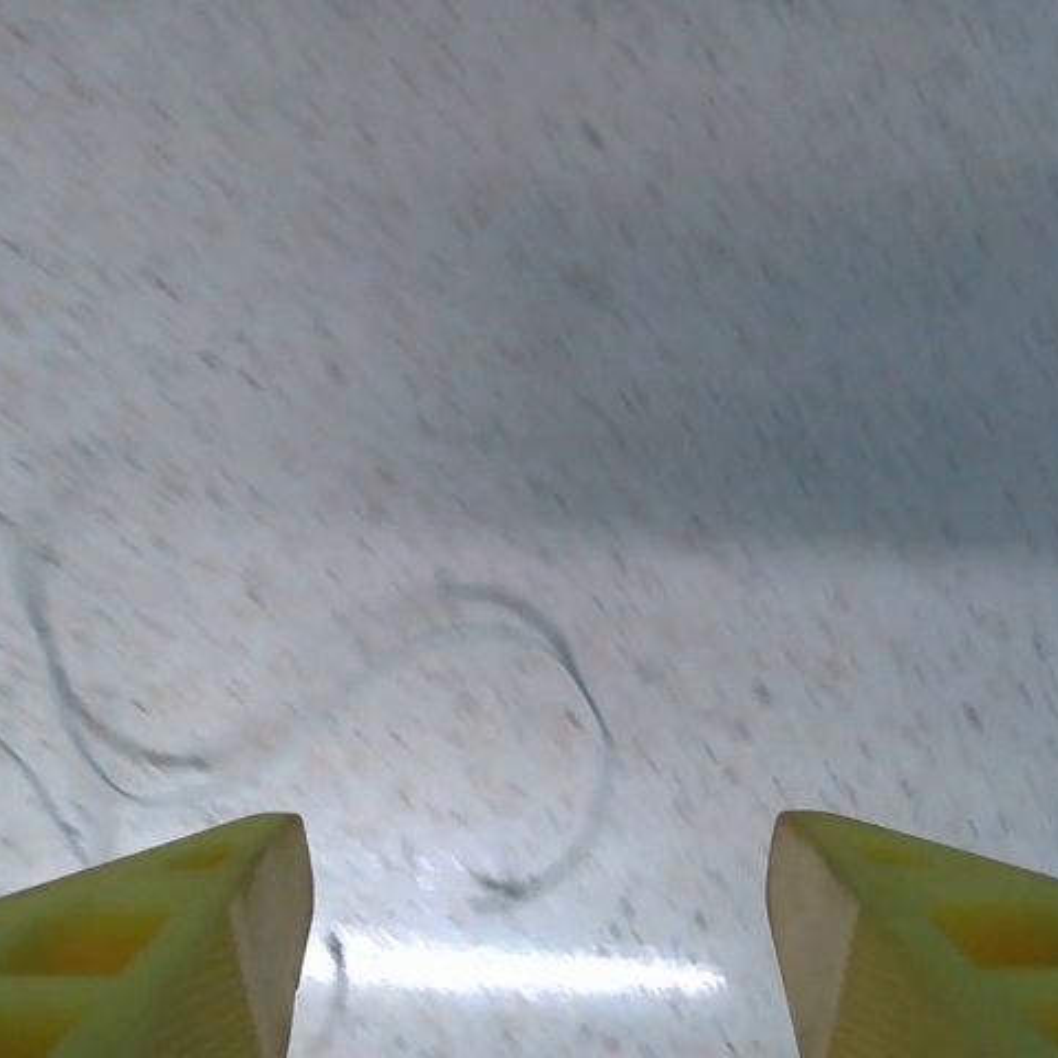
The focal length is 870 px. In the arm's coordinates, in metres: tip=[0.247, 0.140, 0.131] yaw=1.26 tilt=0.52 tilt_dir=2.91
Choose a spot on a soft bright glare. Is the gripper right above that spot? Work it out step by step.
Soft bright glare: pixel (378, 959)
Going straight down, the gripper lands at: (559, 709)
Error right in the picture ≈ -0.046 m
Error up in the picture ≈ -0.062 m
Picture right, in the arm's axes = (cos(yaw), sin(yaw)) = (cos(1.26), sin(1.26)) = (0.306, 0.952)
Picture up, in the arm's axes = (-sin(yaw), cos(yaw)) = (-0.952, 0.306)
Move = error right · picture right + error up · picture up = -0.046 · (0.306, 0.952) + (-0.062) · (-0.952, 0.306) = (0.045, -0.063) m
Goal = tip + move = (0.247, 0.140) + (0.045, -0.063) = (0.292, 0.077) m
Distance to move = √(0.045² + (-0.063)²) = 0.077 m
Lined up (within 0.02 m)? 0.077 ≥ 0.02, so no
